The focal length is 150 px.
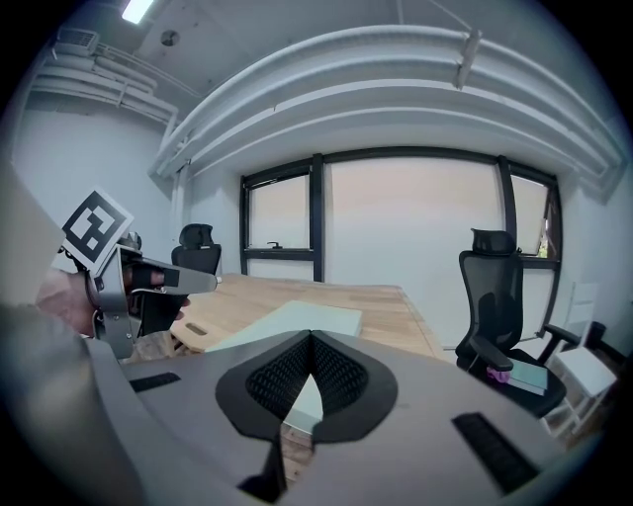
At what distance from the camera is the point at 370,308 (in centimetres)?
55.6

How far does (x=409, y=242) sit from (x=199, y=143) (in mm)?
2106

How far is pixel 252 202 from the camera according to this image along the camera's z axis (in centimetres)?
153.9

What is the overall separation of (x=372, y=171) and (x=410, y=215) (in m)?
0.486

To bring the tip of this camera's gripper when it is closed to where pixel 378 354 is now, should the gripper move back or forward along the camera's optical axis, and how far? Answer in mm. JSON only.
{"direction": "back", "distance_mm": 33}

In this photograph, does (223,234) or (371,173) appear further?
(223,234)

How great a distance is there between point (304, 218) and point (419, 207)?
988mm

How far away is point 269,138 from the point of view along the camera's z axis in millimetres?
1080

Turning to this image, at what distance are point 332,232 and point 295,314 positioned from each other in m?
0.976

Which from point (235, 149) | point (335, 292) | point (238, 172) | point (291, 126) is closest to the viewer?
point (335, 292)

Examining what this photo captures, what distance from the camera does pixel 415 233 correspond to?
1041 millimetres

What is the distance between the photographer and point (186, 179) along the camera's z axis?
1415mm

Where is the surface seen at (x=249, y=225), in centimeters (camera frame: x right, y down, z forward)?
(-75.1, -32.7, 157.6)

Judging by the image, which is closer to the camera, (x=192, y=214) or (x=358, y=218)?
(x=358, y=218)

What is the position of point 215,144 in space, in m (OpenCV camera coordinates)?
(-1.044, -1.135, 1.152)

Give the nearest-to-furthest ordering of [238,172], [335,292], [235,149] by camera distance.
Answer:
1. [335,292]
2. [235,149]
3. [238,172]

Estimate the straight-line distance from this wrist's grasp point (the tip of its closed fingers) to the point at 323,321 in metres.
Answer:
0.274

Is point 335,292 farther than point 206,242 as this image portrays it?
No

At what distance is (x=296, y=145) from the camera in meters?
1.076

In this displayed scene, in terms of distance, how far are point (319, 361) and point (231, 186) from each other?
5.940 ft

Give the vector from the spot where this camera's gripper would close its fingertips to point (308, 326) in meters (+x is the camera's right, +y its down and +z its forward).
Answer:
(-0.013, 0.117, 0.227)

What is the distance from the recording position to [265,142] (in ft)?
3.600

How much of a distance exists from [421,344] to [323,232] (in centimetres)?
105.9

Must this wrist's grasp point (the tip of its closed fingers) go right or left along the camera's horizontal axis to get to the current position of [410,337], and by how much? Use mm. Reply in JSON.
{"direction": "right", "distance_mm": 273}

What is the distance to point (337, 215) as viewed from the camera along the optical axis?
1.255 m

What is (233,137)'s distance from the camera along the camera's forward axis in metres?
1.098

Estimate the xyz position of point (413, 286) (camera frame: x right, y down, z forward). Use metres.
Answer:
(0.785, 0.253, 1.071)
